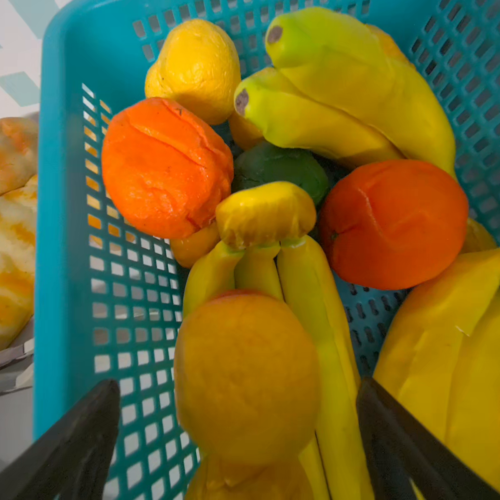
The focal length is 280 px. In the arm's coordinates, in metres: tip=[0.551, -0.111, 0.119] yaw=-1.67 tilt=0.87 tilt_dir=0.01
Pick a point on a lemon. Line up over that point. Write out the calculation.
Lemon: pixel (195, 69)
Going straight down, the gripper lands at: (235, 398)
Gap right in the picture ≈ -0.025 m
Gap up in the picture ≈ 0.161 m
Picture right, in the arm's axes = (cos(yaw), sin(yaw)) = (cos(-1.67), sin(-1.67)) = (-0.099, -0.995)
Picture up, in the arm's axes = (-sin(yaw), cos(yaw)) = (0.995, -0.099)
Move = gap right × picture right + gap up × picture up = -0.025 × (-0.099, -0.995) + 0.161 × (0.995, -0.099) = (0.163, 0.009) m
New position = tip + move = (0.551, -0.111) + (0.163, 0.009) = (0.714, -0.102) m
Distance to move = √(0.163² + 0.009²) = 0.163 m
Lined up before the move (within 0.02 m)? 0.163 ≥ 0.02, so no
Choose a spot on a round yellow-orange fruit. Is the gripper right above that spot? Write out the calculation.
Round yellow-orange fruit: pixel (247, 372)
Going straight down, the gripper lands at: (235, 398)
Gap right in the picture ≈ 0.004 m
Gap up in the picture ≈ 0.008 m
Picture right, in the arm's axes = (cos(yaw), sin(yaw)) = (cos(-1.67), sin(-1.67)) = (-0.099, -0.995)
Picture up, in the arm's axes = (-sin(yaw), cos(yaw)) = (0.995, -0.099)
Move = gap right × picture right + gap up × picture up = 0.004 × (-0.099, -0.995) + 0.008 × (0.995, -0.099) = (0.008, -0.005) m
New position = tip + move = (0.551, -0.111) + (0.008, -0.005) = (0.559, -0.116) m
Distance to move = √(0.008² + (-0.005)²) = 0.009 m
Lined up (within 0.02 m)? 0.009 < 0.02, so yes
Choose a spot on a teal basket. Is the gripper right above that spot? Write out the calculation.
Teal basket: pixel (61, 217)
Going straight down, the gripper lands at: (235, 398)
Gap right in the picture ≈ -0.078 m
Gap up in the picture ≈ 0.068 m
Picture right, in the arm's axes = (cos(yaw), sin(yaw)) = (cos(-1.67), sin(-1.67)) = (-0.099, -0.995)
Picture up, in the arm's axes = (-sin(yaw), cos(yaw)) = (0.995, -0.099)
Move = gap right × picture right + gap up × picture up = -0.078 × (-0.099, -0.995) + 0.068 × (0.995, -0.099) = (0.075, 0.071) m
New position = tip + move = (0.551, -0.111) + (0.075, 0.071) = (0.626, -0.040) m
Distance to move = √(0.075² + 0.071²) = 0.103 m
Lined up (within 0.02 m)? 0.103 ≥ 0.02, so no
